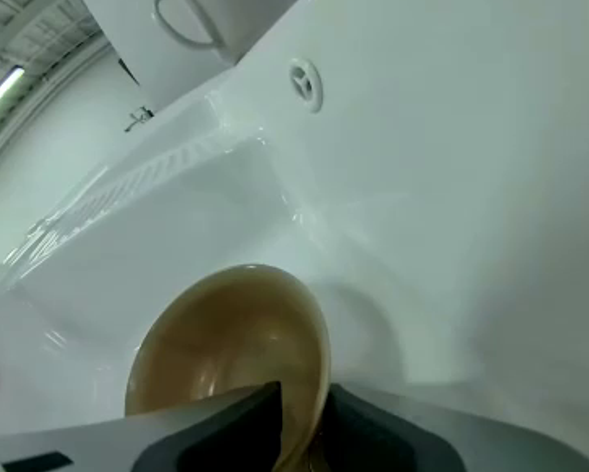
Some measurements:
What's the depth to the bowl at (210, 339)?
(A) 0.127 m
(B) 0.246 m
A
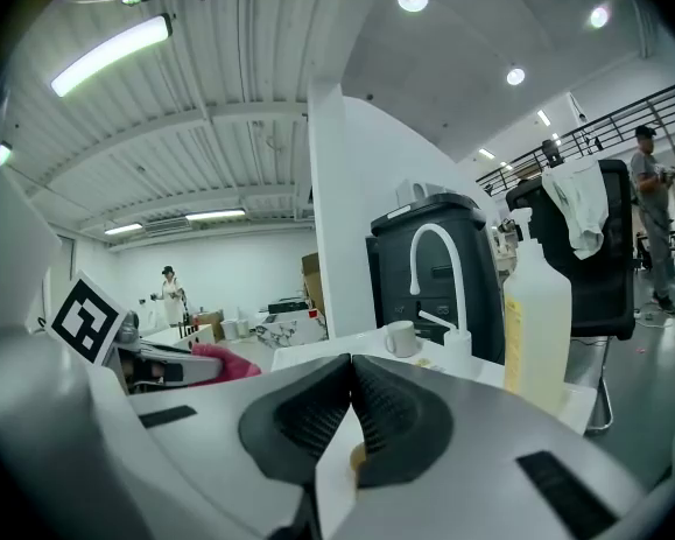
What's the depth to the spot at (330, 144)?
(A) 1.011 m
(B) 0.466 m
A
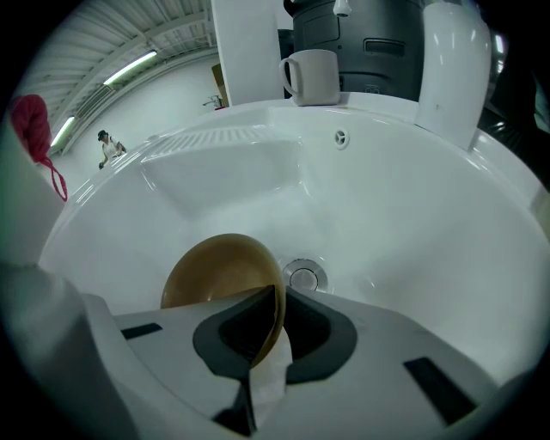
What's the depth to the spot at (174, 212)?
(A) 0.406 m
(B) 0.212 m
B
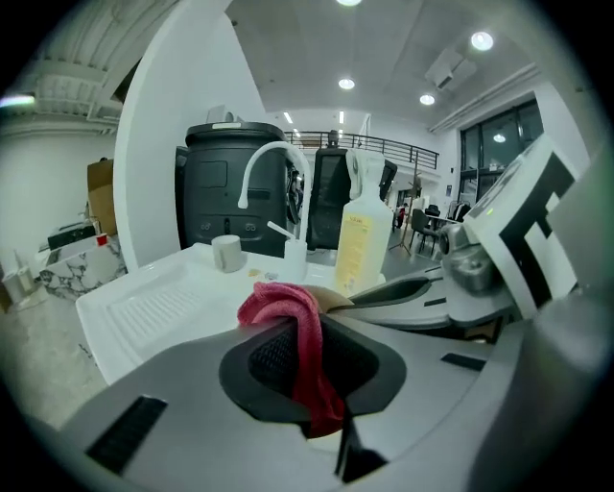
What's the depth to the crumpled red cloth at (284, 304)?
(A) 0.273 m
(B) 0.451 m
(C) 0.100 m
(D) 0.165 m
C
